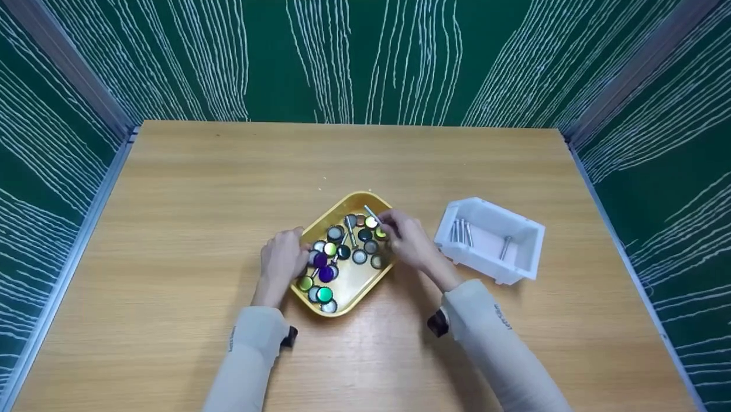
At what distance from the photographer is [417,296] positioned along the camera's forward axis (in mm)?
592

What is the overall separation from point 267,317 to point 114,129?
687 millimetres

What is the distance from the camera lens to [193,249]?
23.52 inches

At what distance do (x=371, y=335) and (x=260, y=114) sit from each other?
0.586 meters

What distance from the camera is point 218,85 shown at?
27.39 inches

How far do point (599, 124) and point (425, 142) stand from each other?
45.0 centimetres

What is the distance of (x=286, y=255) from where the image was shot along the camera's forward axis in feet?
1.678

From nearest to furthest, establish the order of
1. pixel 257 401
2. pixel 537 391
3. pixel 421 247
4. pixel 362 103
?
pixel 537 391 → pixel 257 401 → pixel 421 247 → pixel 362 103

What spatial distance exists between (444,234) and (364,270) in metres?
0.175

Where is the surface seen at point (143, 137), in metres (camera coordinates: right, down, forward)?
(-0.550, -0.169, 0.744)

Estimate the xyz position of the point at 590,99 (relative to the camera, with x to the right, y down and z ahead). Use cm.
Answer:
(56.2, -26.4, 79.2)

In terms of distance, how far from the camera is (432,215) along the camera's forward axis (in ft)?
2.318

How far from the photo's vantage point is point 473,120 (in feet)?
2.729

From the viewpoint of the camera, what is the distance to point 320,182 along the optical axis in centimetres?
71.9

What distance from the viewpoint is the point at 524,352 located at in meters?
0.380

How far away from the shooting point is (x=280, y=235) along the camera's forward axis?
538 mm

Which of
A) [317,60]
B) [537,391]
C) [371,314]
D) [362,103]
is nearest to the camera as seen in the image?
[537,391]

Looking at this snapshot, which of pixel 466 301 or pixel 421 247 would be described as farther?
pixel 421 247

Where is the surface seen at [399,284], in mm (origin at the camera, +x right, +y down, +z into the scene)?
(66, 153, 603)

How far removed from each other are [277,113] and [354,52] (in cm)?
25.7

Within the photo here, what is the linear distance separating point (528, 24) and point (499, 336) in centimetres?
58.1

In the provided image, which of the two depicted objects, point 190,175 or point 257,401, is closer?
point 257,401

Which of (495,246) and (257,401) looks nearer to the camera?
(257,401)
